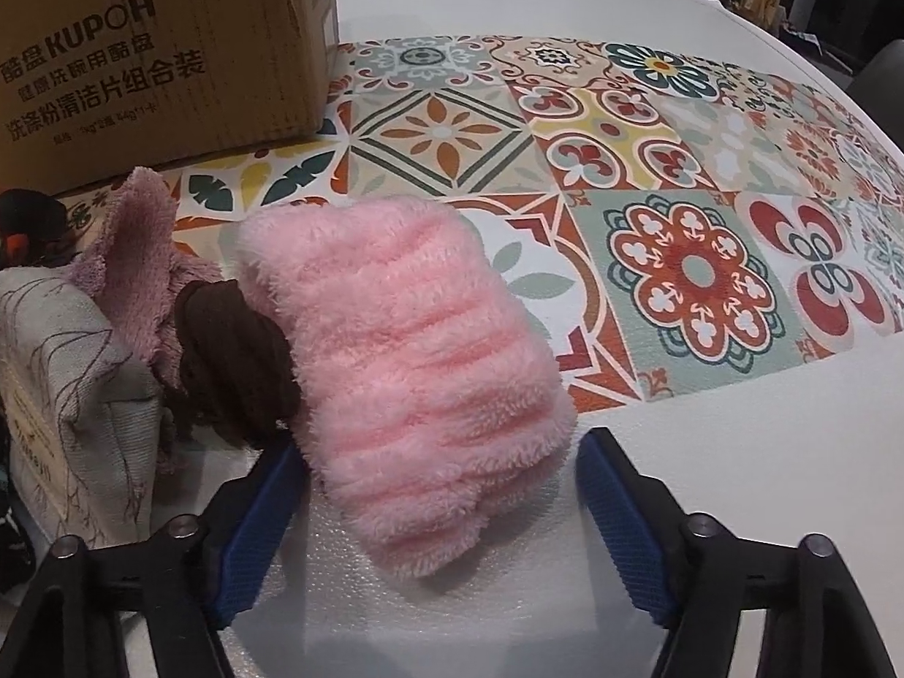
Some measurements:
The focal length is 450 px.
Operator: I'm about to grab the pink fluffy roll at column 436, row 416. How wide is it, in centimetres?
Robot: 5.6
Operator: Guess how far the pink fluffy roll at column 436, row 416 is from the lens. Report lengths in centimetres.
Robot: 8.5
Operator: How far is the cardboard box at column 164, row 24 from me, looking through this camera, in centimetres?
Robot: 13.4
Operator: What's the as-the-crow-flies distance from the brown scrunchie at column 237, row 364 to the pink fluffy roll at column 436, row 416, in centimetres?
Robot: 4.5
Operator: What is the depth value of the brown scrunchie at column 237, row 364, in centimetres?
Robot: 9.1
